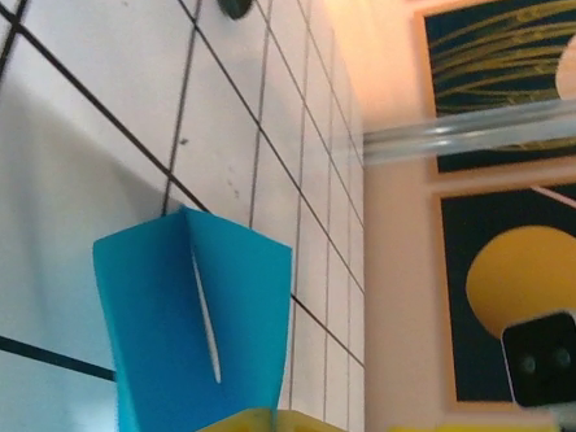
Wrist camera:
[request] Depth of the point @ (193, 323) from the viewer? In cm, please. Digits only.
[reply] 22
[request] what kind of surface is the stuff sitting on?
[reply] It's a white surface with a grid of dark lines, like tiles.
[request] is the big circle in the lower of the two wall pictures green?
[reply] no, it's yellow-orange
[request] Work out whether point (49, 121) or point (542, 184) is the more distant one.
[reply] point (542, 184)
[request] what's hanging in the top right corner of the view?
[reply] A framed picture with a dark background and golden curved lines.
